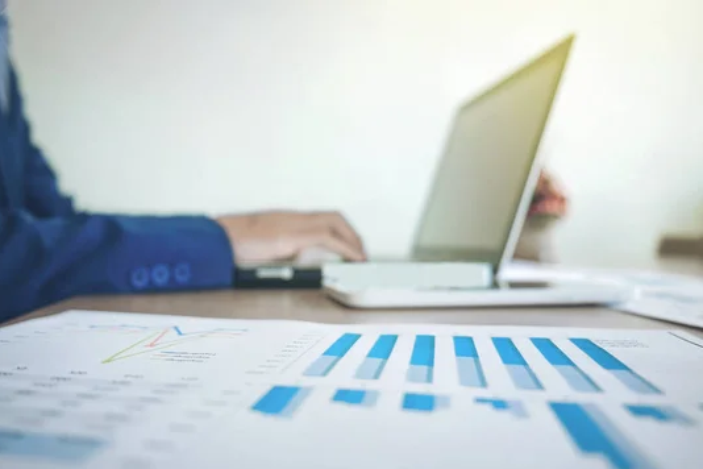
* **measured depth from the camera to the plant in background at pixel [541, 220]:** 88 cm
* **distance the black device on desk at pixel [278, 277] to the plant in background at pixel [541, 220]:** 44 cm
